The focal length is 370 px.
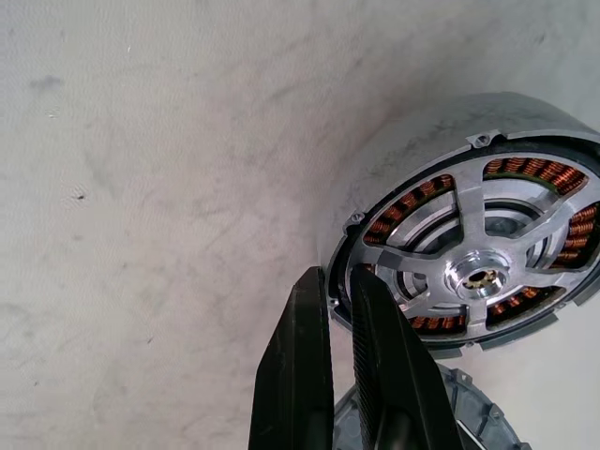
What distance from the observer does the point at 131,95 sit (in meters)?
0.101

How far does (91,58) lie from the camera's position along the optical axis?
96 mm

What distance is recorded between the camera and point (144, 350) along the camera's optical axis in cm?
13.9

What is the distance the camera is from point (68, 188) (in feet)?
0.357

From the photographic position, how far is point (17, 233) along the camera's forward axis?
111mm

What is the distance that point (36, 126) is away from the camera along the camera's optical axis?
0.327 feet

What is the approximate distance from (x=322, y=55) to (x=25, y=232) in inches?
4.07

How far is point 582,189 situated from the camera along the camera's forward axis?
3.46 inches

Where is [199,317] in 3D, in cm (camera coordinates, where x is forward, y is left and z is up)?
(13.8, 3.6, -3.5)

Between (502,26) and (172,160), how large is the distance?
0.363 feet

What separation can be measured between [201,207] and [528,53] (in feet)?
0.387

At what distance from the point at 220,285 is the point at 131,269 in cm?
3.1

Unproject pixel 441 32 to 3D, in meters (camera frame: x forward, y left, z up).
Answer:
(0.111, -0.044, 0.058)

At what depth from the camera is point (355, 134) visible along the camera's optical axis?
119 mm

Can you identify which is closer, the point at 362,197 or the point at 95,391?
the point at 362,197

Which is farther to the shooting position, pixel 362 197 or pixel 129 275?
pixel 129 275

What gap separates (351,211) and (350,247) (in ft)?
0.037

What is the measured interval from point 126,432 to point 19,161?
119 mm

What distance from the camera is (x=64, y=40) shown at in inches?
3.65

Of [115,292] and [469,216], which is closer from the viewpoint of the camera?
[469,216]

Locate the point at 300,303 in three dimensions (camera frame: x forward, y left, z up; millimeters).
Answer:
(78, -1, -17)
